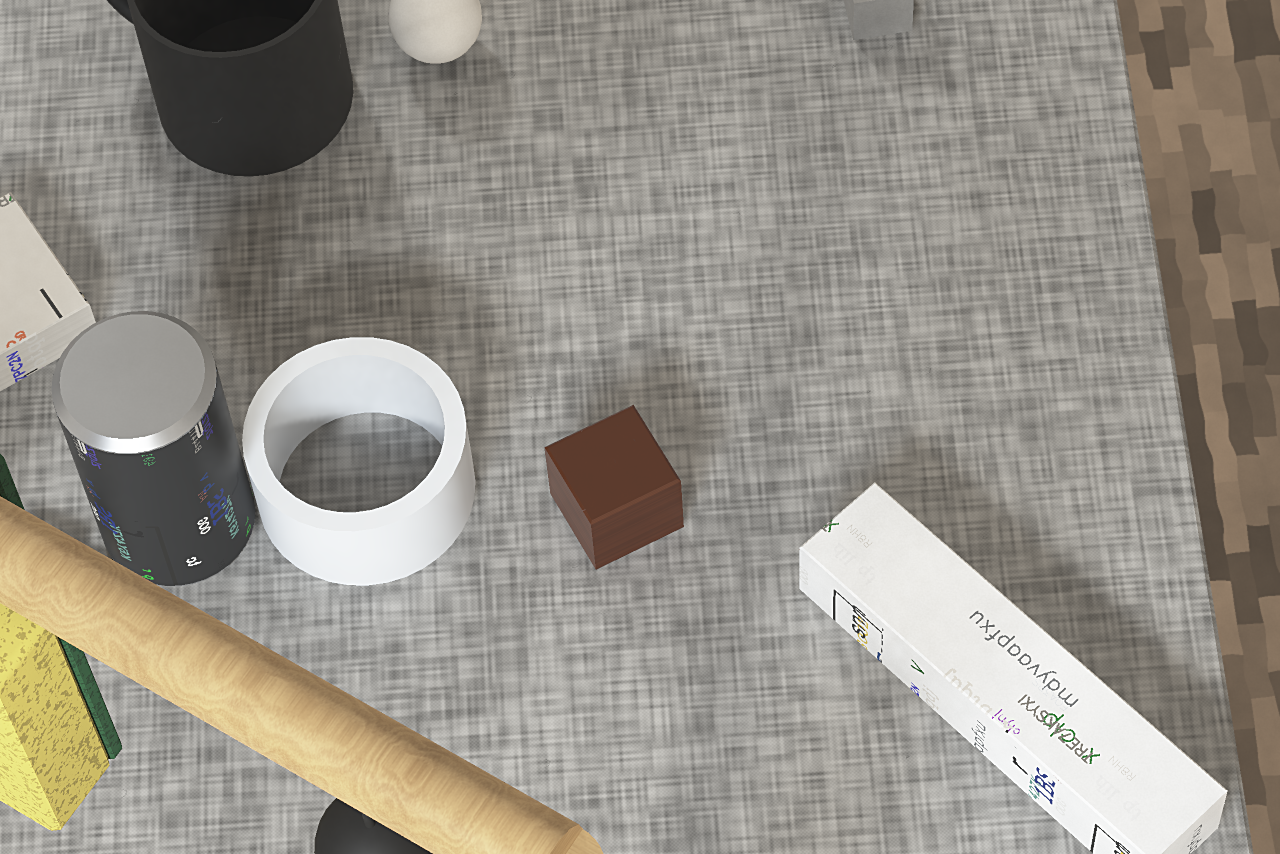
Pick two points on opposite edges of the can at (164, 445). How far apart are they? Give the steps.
Actual size ~ 6.4 cm
Opposite edges: (78, 472), (232, 425)
Size in pixels = sqrt((232 - 78)**2 + (472 - 425)**2) = 161 px
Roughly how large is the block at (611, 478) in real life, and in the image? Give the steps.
Actual size ~ 5.6 cm
Opposite edges: (586, 427), (644, 545)
Size in pixels = sqrt((644 - 586)**2 + (545 - 427)**2) = 131 px
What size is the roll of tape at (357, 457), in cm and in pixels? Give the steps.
Actual size ~ 10.5 cm
Opposite edges: (338, 339), (379, 583)
Size in pixels = sqrt((379 - 338)**2 + (583 - 339)**2) = 247 px
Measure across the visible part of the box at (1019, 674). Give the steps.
Actual size ~ 5.5 cm
Opposite edges: (965, 737), (1052, 638)
Size in pixels = sqrt((1052 - 965)**2 + (737 - 638)**2) = 132 px
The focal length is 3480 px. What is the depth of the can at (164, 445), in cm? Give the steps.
Depth = focal length * actual size / size in pixels = 3480 * 6.4 / 161 = 138.3 cm
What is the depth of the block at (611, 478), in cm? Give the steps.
Depth = focal length * actual size / size in pixels = 3480 * 5.6 / 131 = 148.8 cm
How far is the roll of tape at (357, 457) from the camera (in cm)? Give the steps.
Depth = focal length * actual size / size in pixels = 3480 * 10.5 / 247 = 147.9 cm
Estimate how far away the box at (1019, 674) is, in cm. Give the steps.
Depth = focal length * actual size / size in pixels = 3480 * 5.5 / 132 = 145.0 cm
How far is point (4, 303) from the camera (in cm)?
151.5
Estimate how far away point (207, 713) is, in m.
1.00
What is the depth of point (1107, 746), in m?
1.38
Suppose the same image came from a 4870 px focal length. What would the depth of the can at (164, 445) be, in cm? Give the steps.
Depth = focal length * actual size / size in pixels = 4870 * 6.4 / 161 = 193.6 cm
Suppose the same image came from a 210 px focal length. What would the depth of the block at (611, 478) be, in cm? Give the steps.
Depth = focal length * actual size / size in pixels = 210 * 5.6 / 131 = 9.0 cm
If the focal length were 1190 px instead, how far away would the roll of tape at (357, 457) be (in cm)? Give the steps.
Depth = focal length * actual size / size in pixels = 1190 * 10.5 / 247 = 50.6 cm
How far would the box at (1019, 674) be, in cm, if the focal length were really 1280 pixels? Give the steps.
Depth = focal length * actual size / size in pixels = 1280 * 5.5 / 132 = 53.3 cm
